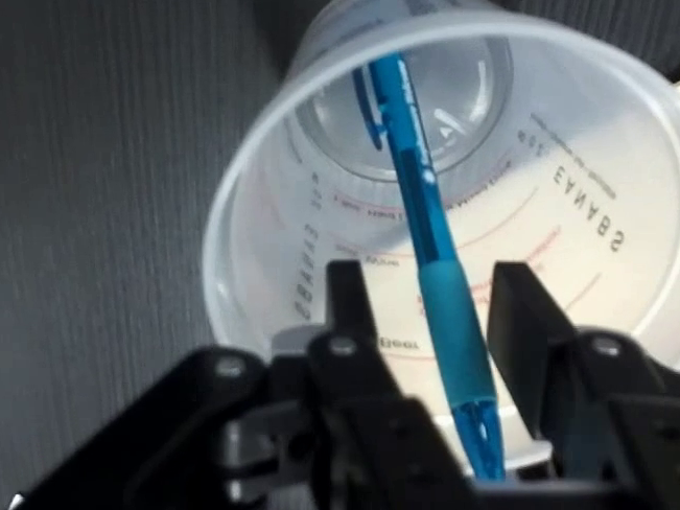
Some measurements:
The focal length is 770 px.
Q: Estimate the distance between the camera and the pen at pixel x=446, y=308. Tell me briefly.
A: Looks like 17.1 centimeters.
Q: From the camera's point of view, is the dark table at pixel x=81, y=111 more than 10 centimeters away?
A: yes
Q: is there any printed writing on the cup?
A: yes, there is
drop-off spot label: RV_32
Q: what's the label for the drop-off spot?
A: the drop-off spot is labelled RV_32.
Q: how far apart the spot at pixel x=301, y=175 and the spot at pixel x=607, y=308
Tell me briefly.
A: Somewhere around 9.2 centimeters.
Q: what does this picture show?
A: a black gripper is around a blue pen that's resting in a translucent plastic cup on a dark surface.
